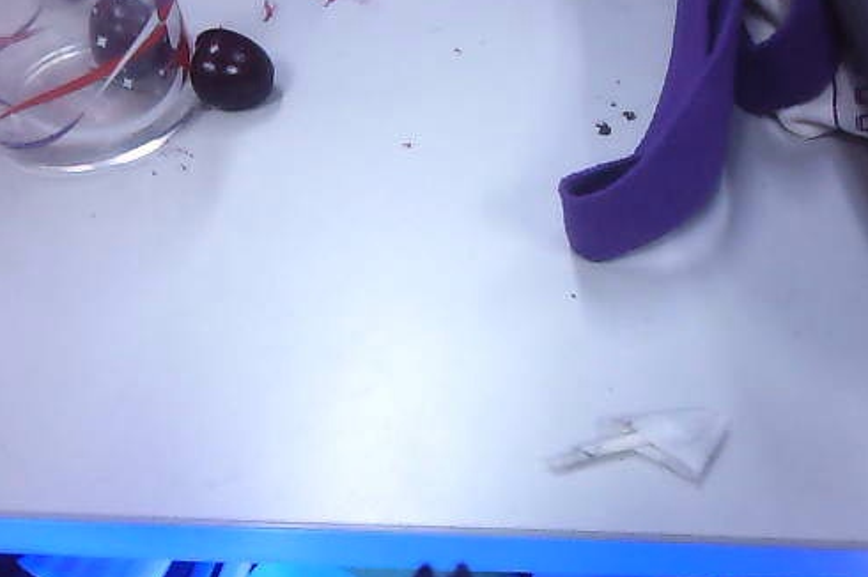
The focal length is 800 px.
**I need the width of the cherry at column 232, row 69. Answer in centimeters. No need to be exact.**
The cherry at column 232, row 69: about 3 centimeters.

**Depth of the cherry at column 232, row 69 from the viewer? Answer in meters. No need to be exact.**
0.28 meters or so.

